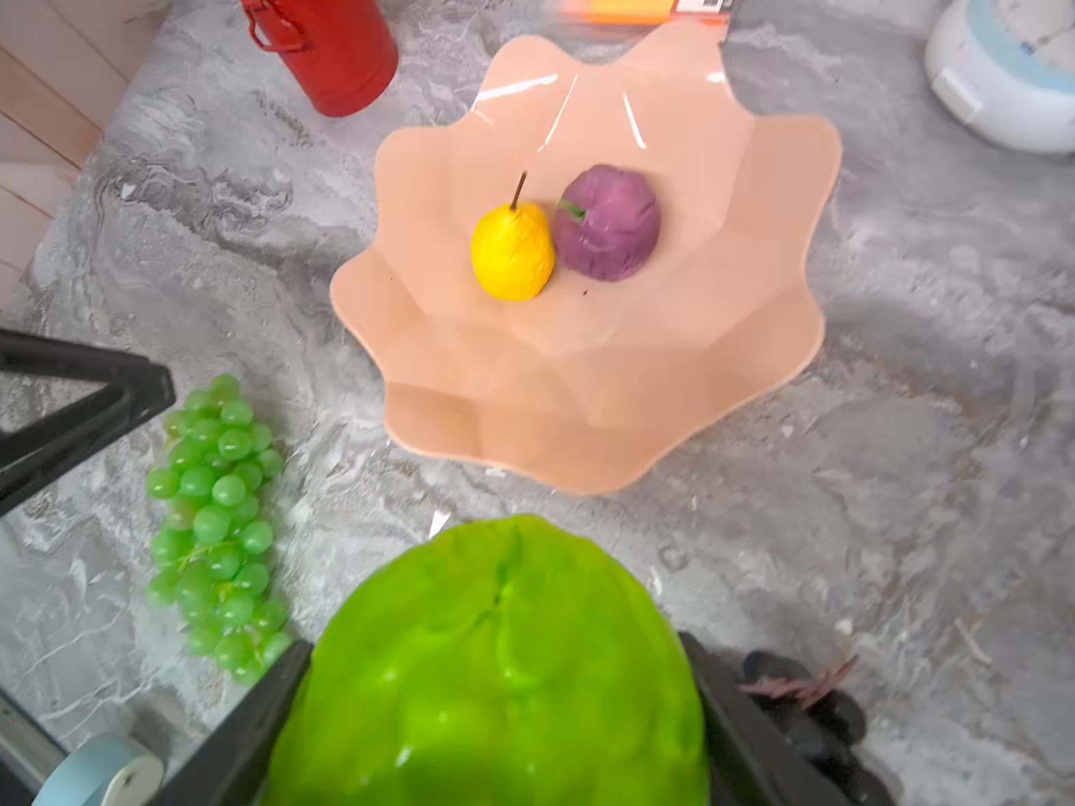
Quick check: width of the peach-pink fruit bowl at (595, 397), in centimetres?
23.5cm
Distance from the peach-pink fruit bowl at (595, 397) to the bumpy lime-green ball at (498, 679), in centimetres?
19.7cm
How far does the camera sit from the bumpy lime-green ball at (498, 679), in centimetres?
6.8cm
What's the camera's distance to the peach-pink fruit bowl at (595, 397), in centimetres?
25.1cm
